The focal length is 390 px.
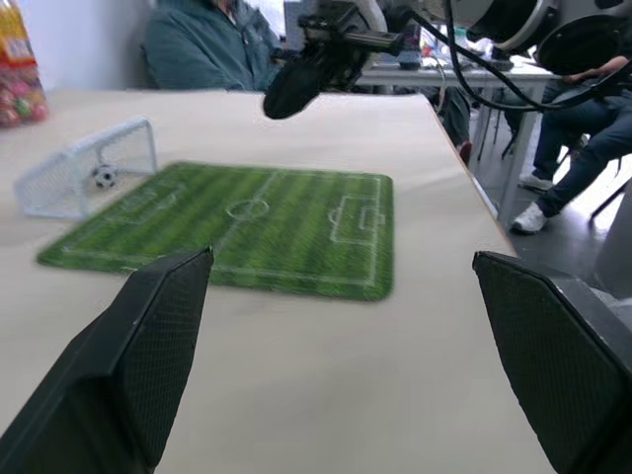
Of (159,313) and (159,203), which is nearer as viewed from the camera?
(159,313)

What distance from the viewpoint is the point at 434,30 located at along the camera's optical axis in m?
0.33

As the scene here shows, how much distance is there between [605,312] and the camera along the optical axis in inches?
2.60

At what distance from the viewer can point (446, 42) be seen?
0.34 meters

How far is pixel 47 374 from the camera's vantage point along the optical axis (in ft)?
0.19

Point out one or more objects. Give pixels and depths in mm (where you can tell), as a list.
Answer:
- ball (105, 177): 365 mm
- seated person (212, 50): 1081 mm
- net (84, 178)
- mat (258, 222): 292 mm

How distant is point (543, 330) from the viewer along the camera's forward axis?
0.236ft

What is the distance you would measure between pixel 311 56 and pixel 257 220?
14.4cm

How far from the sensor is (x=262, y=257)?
0.25m

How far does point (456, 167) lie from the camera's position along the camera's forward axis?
39.8cm

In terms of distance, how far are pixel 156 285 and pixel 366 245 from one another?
0.20 meters

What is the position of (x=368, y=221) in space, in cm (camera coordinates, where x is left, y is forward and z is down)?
(-4.0, 29.4, -1.3)

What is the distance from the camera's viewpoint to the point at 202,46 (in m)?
1.06

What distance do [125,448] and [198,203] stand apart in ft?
0.90

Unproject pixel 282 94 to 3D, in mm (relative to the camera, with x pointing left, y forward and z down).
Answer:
(28, 334, -124)

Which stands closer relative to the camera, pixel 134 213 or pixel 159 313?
pixel 159 313

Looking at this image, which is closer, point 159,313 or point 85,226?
point 159,313

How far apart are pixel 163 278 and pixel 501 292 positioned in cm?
7.4
